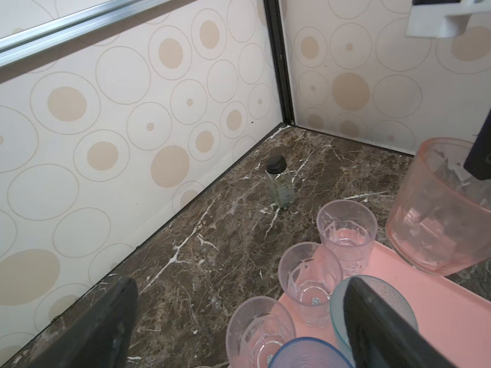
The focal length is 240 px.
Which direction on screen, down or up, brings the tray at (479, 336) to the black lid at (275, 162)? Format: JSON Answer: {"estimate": "up"}
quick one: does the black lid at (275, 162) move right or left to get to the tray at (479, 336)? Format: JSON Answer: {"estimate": "right"}
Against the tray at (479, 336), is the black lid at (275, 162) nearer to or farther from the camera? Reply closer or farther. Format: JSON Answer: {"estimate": "farther"}
